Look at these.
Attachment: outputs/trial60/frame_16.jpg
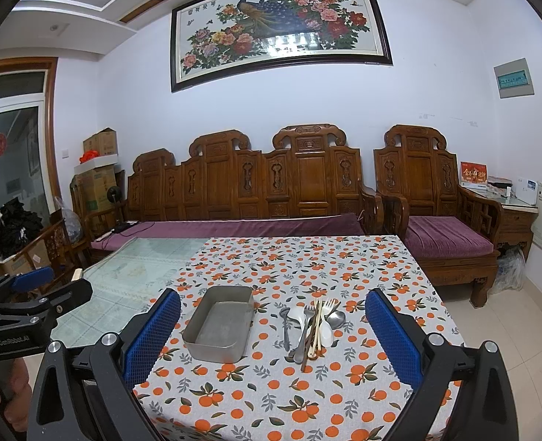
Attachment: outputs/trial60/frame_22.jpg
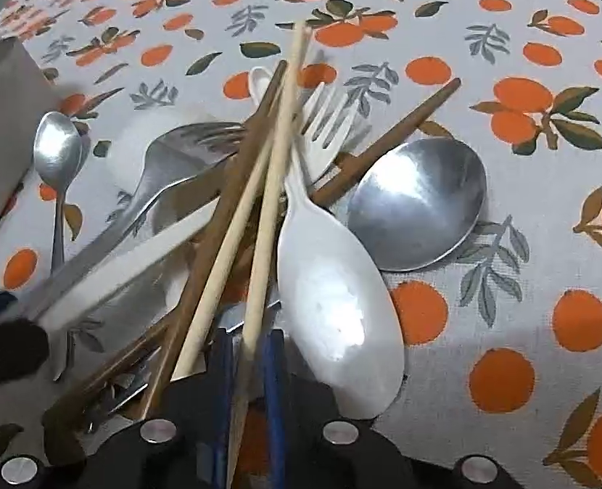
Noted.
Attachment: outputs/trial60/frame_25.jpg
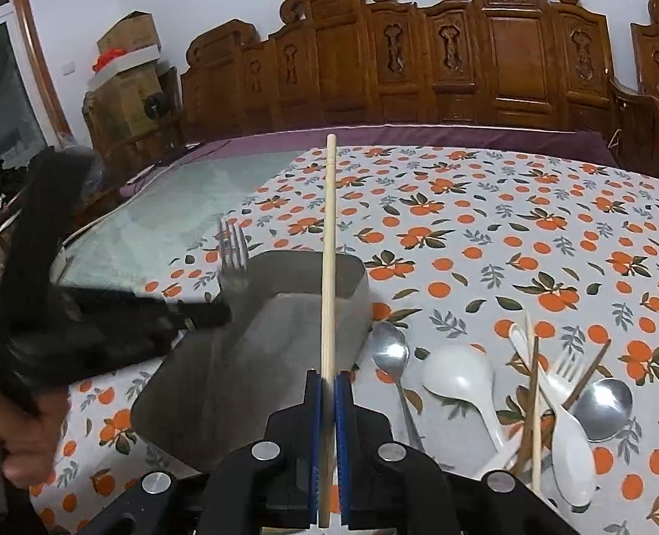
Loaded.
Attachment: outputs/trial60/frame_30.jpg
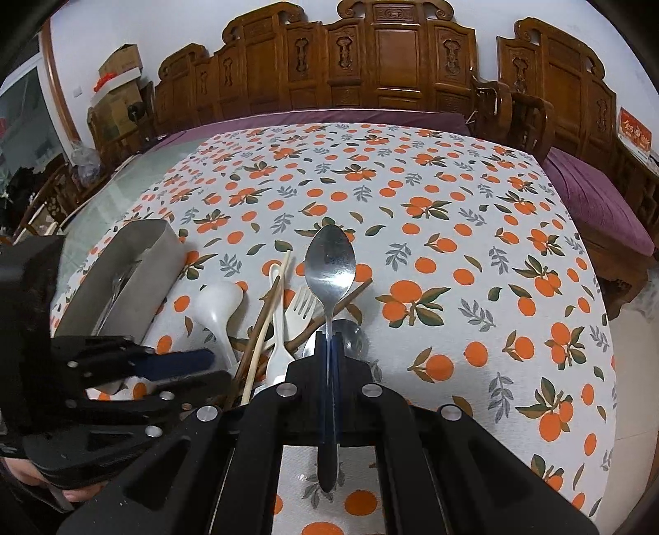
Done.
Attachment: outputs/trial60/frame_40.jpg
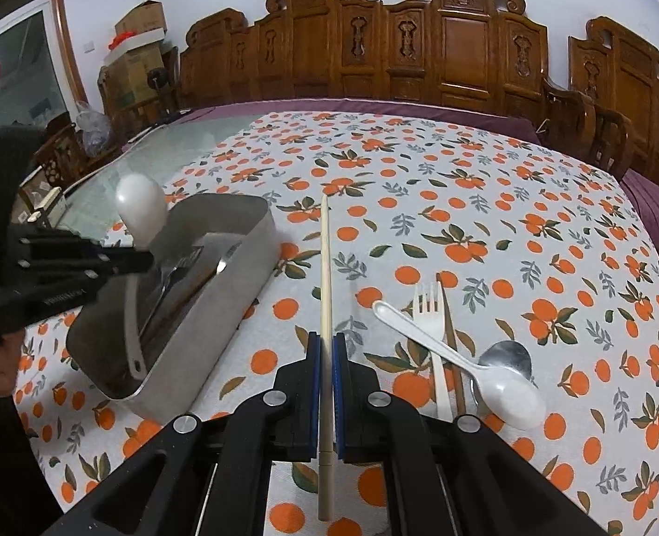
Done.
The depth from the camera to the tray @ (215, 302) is 0.19 metres.
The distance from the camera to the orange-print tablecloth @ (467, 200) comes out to 0.31 metres.
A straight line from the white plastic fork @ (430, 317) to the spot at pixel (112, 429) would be 0.28 metres long.
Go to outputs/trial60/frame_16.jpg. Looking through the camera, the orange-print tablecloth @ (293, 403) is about 0.29 metres away.
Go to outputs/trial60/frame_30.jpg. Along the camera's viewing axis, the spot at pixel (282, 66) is 0.94 metres out.
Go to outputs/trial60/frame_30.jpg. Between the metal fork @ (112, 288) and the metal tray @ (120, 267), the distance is 0.03 metres.
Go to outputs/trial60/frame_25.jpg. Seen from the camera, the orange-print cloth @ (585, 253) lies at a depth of 0.31 metres.
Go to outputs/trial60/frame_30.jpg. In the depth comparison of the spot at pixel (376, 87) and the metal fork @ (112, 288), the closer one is the metal fork @ (112, 288).
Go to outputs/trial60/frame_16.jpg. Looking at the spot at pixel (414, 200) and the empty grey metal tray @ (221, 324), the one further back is the spot at pixel (414, 200).
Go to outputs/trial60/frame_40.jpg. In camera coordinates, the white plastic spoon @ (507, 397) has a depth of 0.14 metres.
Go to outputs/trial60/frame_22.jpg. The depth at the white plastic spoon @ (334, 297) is 0.12 metres.
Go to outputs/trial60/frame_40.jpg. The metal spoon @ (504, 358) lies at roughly 0.15 metres from the camera.
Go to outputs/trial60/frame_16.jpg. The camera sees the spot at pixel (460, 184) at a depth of 1.25 metres.
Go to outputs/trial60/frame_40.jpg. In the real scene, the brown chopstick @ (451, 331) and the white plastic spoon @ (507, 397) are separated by 0.07 metres, point to point.
